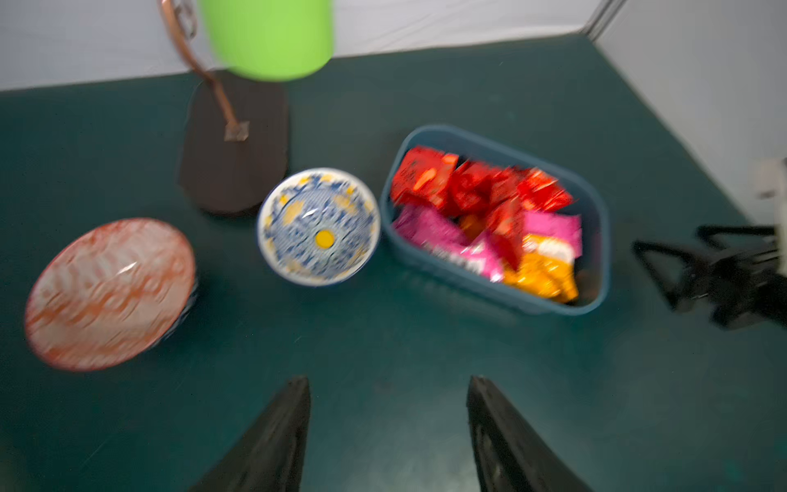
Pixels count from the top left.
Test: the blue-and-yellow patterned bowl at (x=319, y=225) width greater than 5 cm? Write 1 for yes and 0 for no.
1
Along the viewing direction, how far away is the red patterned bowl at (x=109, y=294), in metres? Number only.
0.257
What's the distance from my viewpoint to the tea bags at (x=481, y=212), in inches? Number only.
12.8
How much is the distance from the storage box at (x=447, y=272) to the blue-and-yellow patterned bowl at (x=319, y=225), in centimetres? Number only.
15.0
